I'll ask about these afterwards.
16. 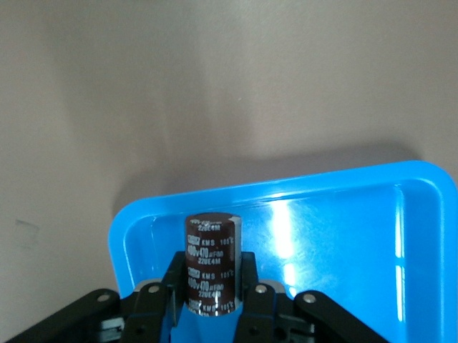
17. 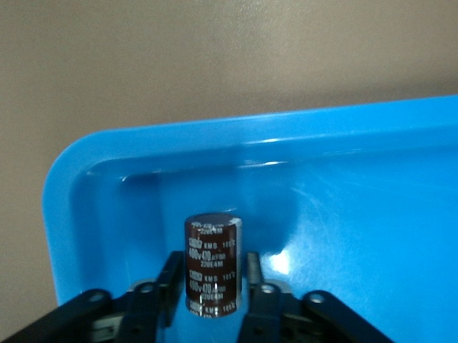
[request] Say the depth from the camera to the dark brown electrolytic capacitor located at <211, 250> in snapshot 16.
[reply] Estimated at 5.2 in.
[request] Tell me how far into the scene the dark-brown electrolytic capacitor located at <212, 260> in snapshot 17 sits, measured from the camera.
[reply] 5.0 in.
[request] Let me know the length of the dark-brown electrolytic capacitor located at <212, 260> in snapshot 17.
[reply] Roughly 1.9 in.
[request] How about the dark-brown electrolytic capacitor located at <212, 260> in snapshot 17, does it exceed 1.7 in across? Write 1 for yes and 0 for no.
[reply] 0
